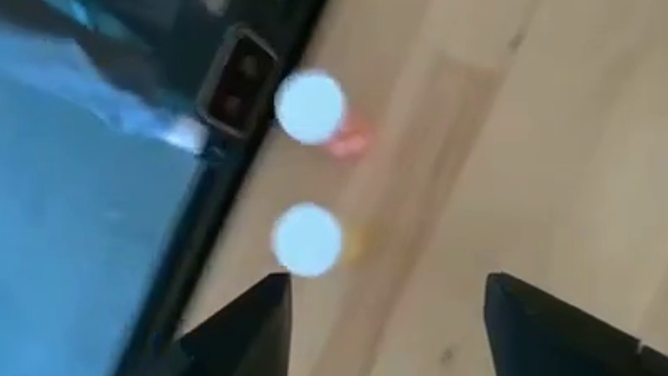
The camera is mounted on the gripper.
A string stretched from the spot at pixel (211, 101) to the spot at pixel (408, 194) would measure 0.101 metres.
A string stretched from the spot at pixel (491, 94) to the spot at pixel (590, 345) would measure 0.196 metres.
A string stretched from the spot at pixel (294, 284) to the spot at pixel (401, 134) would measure 0.092 metres.
